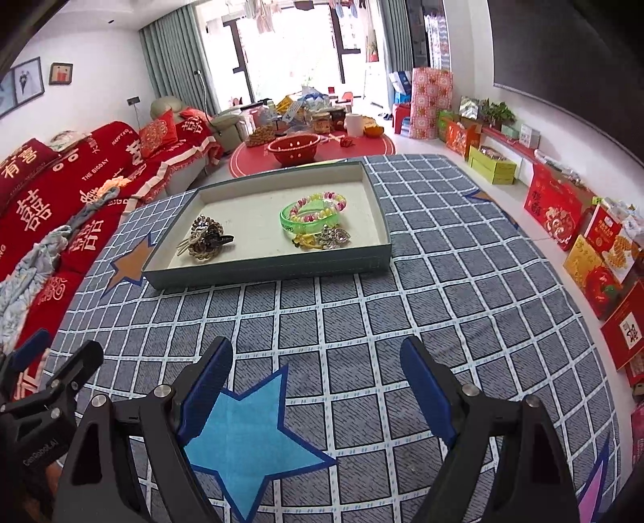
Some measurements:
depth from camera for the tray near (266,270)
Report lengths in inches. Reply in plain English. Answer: About 9.6 inches.
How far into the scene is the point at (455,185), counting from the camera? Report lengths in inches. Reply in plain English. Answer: Depth: 13.7 inches.
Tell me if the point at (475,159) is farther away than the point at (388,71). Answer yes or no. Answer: No
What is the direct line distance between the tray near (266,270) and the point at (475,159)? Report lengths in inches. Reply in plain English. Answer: The distance is about 78.0 inches.
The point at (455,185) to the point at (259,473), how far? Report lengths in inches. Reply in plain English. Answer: That's roughly 17.9 inches.
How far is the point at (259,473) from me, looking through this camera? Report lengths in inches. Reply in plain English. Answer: Its depth is about 5.2 inches.
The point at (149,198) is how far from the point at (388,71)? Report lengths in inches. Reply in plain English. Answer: They're about 121.9 inches apart.
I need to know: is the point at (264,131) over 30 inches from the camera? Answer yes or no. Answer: Yes
